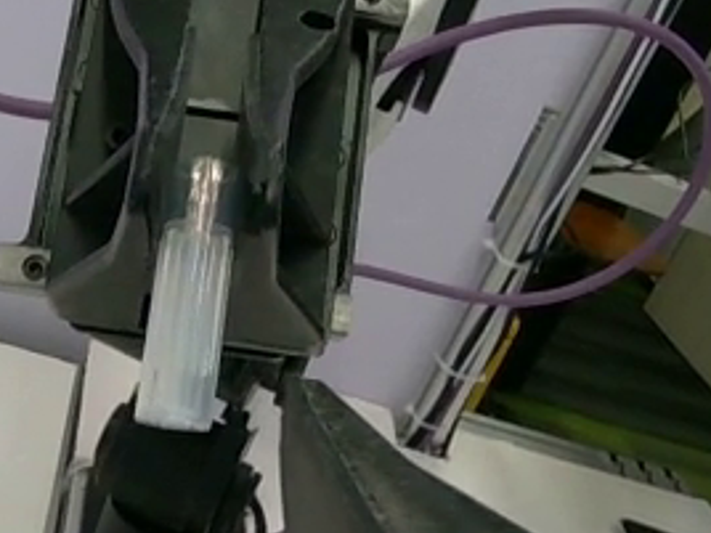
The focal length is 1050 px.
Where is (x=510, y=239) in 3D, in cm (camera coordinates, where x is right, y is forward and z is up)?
(11.8, 85.7, 2.1)

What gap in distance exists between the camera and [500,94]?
82.5 cm

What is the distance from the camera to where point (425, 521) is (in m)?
0.093

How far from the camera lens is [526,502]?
2.992 ft

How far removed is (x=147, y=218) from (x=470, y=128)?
69.4 cm

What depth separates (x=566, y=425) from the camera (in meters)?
3.015

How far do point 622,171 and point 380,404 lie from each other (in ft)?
0.914

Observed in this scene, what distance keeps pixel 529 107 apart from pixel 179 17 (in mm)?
653

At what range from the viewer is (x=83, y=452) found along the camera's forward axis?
2.357ft

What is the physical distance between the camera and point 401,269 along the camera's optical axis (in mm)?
879

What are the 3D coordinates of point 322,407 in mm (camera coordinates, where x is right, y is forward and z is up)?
(-4, 129, -17)

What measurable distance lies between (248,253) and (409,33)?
342mm

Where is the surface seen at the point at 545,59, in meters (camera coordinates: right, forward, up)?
(0.138, 0.817, 0.154)

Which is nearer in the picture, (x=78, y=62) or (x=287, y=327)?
(x=287, y=327)

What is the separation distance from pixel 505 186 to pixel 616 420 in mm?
2454

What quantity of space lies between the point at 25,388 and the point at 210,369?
0.660 metres

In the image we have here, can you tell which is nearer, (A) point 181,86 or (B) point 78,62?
(A) point 181,86

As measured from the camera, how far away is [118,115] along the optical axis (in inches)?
8.58

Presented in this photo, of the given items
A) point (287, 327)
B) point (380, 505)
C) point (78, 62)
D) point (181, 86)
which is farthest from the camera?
point (78, 62)

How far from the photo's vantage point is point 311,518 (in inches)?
4.34

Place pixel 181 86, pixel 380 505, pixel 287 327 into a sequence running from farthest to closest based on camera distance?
pixel 287 327 → pixel 181 86 → pixel 380 505

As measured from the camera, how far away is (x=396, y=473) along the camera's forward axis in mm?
106
